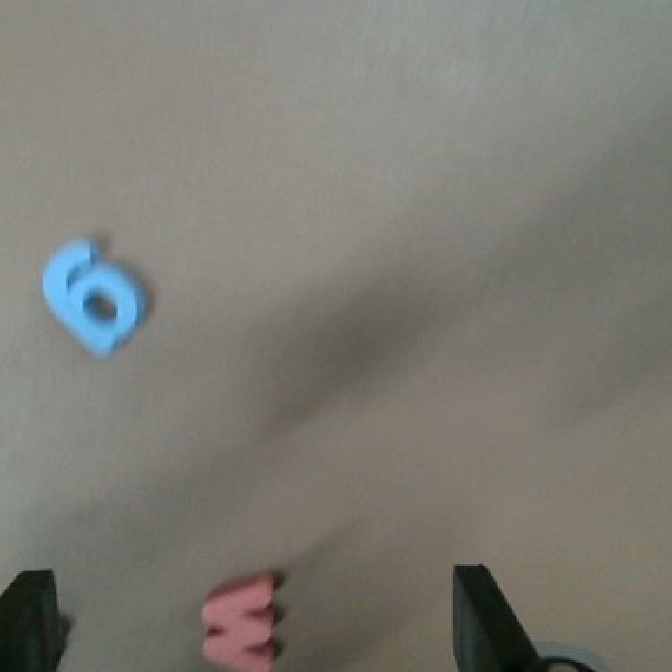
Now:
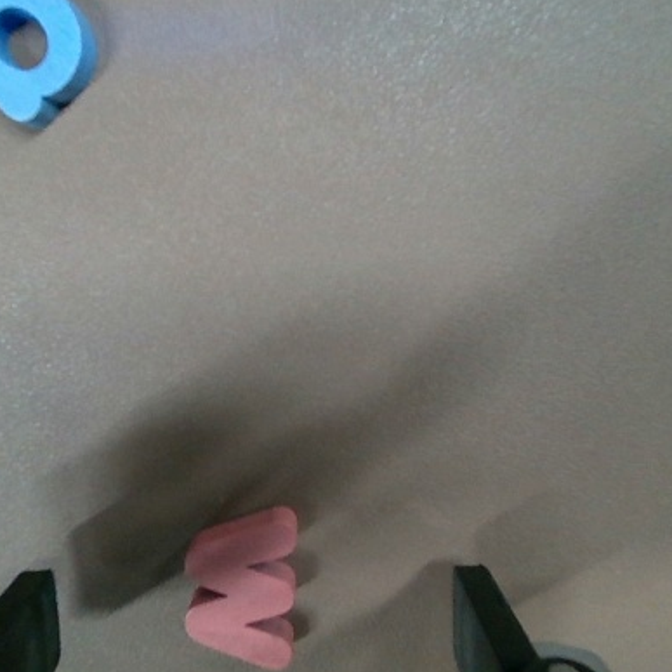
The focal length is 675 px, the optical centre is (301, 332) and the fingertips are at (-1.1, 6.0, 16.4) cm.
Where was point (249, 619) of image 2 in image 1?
[242, 646]
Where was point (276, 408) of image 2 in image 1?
[259, 498]
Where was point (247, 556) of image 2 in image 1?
[242, 607]
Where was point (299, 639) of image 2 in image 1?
[276, 658]
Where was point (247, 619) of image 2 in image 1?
[241, 646]
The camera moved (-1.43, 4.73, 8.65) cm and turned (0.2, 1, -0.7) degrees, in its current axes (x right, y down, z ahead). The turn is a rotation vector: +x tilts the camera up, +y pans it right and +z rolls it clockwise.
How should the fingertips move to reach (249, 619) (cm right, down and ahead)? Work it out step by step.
Same point in image 1: (242, 646)
Lens distortion: small
Corrected for the turn = (242, 646) rotated by (-0.2, -1, 0.7) degrees = (226, 649)
Shift in y = 649 - 619 = 30 px
Pixels from centre = 649 - 332 = 317 px
Depth = (focal length × move down - pixels from centre × move ahead) / shift = (675 × 4.73 - 317 × 8.65) / 30 = (3192.75 - 2742.05) / 30 = 450.7 / 30 = 15.0 cm
Right of the camera = (x - centre x) × depth / focal length = (249 - 301) × 15.0 / 675 = -1.2 cm
Down from the camera = (y - centre y) × depth / focal length = (619 - 332) × 15.0 / 675 = 6.4 cm
From the fingertips = (right, down, depth) - fingertips = (-1.2, 6.4, 15.0) - (-1.1, 6.0, 16.4) = (-0.1, 0.4, -1.4) cm
Would closing now pinch that exact spot? yes
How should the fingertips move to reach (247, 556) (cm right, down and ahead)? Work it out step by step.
Same point in image 1: (242, 607)
Lens distortion: small
Corrected for the turn = (242, 607) rotated by (-0.2, -1, 0.7) degrees = (227, 609)
Shift in y = 609 - 556 = 53 px
Pixels from centre = 609 - 332 = 277 px
Depth = (focal length × move down - pixels from centre × move ahead) / shift = (675 × 4.73 - 277 × 8.65) / 53 = (3192.75 - 2396.05) / 53 = 796.7 / 53 = 15.0 cm
Right of the camera = (x - centre x) × depth / focal length = (247 - 301) × 15.0 / 675 = -1.2 cm
Down from the camera = (y - centre y) × depth / focal length = (556 - 332) × 15.0 / 675 = 5.0 cm
From the fingertips = (right, down, depth) - fingertips = (-1.2, 5.0, 15.0) - (-1.1, 6.0, 16.4) = (-0.1, -1.0, -1.4) cm
Would closing now pinch that exact spot? maybe
